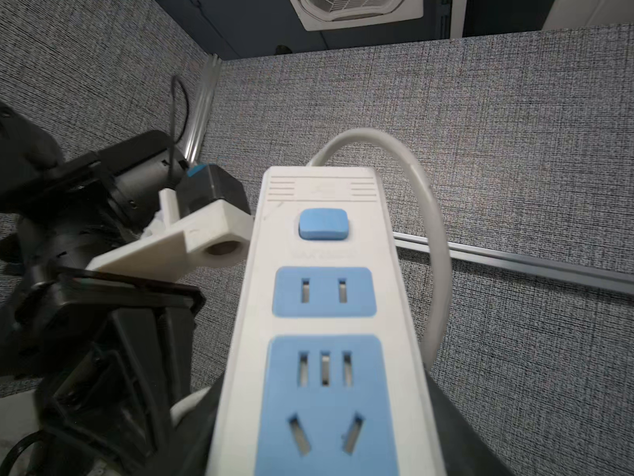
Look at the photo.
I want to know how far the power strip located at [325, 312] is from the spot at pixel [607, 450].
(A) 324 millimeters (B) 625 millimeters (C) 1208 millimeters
(B)

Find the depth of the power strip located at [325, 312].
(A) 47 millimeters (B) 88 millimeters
(B)

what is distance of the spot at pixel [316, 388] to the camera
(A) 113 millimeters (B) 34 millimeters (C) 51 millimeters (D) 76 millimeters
(D)

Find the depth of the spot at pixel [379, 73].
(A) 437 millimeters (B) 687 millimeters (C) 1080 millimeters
(B)

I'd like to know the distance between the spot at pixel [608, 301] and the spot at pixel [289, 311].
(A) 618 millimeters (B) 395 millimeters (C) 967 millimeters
(A)

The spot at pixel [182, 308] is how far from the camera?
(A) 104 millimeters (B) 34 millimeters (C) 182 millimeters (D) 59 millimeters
(C)

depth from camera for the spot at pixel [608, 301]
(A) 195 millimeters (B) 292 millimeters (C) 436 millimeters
(C)

